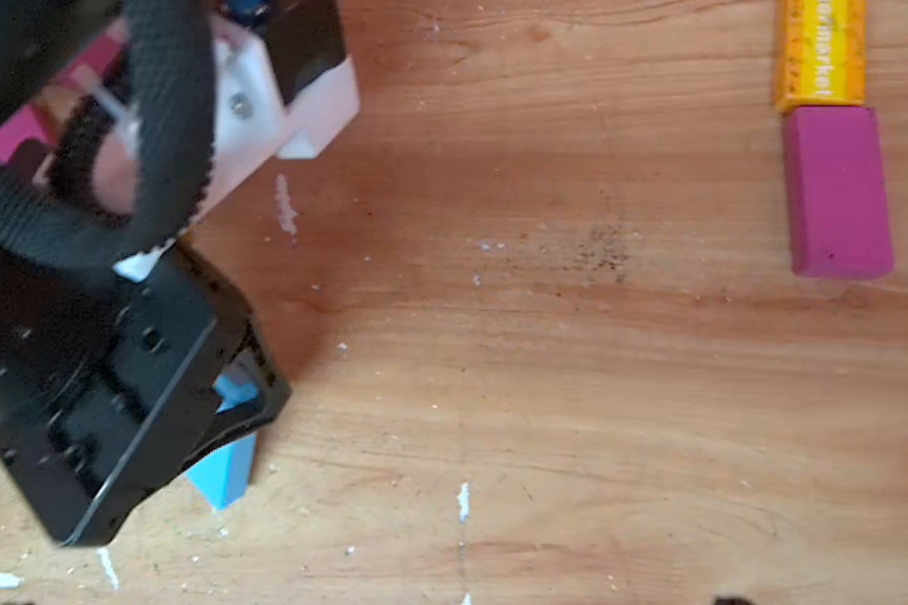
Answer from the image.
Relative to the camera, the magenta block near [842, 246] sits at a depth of 10.3 inches.
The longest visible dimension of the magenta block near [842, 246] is 2.5 inches.
